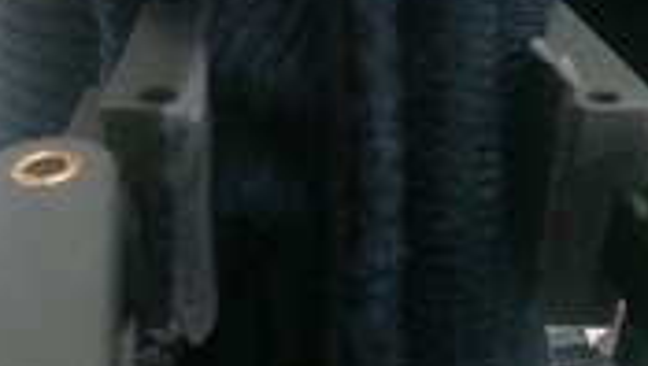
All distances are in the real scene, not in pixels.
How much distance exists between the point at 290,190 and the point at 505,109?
2.7 cm

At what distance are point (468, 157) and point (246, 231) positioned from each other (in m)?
0.028

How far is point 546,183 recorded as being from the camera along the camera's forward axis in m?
0.090

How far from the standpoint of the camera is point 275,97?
0.311 feet

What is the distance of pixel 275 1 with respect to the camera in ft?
0.305

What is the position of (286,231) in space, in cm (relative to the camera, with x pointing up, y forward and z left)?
(-0.6, 9.8, 0.5)

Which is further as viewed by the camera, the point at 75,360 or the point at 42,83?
the point at 42,83

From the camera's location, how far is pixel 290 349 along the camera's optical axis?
0.104 metres

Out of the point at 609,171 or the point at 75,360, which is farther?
the point at 609,171

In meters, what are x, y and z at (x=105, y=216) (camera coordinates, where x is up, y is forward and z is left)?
(-0.003, 0.071, 0.019)

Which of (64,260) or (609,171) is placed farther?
(609,171)

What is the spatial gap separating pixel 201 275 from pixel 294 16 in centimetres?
3.2

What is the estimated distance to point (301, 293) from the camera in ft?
0.330

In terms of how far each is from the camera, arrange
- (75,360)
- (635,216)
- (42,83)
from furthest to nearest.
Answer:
(42,83) > (635,216) > (75,360)

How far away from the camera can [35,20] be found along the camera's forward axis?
0.427 feet

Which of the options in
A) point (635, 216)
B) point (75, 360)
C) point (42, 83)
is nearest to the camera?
point (75, 360)

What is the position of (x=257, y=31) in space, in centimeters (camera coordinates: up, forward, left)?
(1.8, 9.4, 0.8)

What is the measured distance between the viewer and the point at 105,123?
83 mm

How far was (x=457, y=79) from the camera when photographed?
0.090m

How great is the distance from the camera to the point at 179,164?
8.4 cm

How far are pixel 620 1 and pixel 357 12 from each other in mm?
1201
